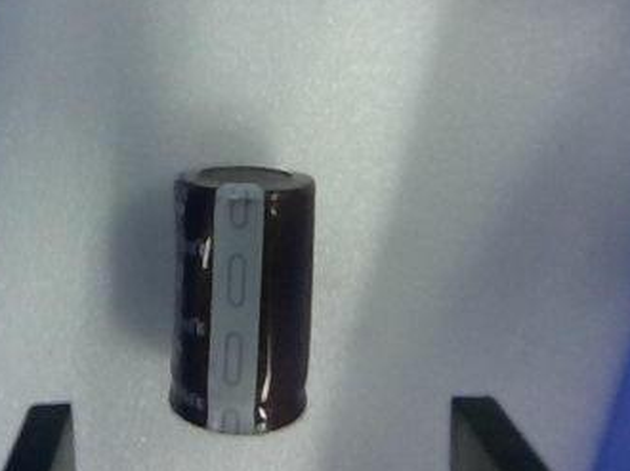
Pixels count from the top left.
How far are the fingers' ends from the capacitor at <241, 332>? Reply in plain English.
Measured at the fingertips, my distance to the capacitor at <241, 332> is 3 cm.
